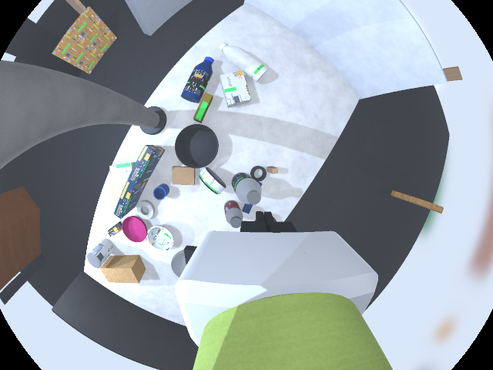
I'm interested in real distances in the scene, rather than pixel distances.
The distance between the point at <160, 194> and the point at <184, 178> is 0.102 metres.
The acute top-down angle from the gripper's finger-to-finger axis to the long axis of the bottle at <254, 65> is 38°.
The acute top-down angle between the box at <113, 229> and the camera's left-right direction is 29°.
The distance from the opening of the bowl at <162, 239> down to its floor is 0.032 metres.
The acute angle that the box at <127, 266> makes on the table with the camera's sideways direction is 7°.
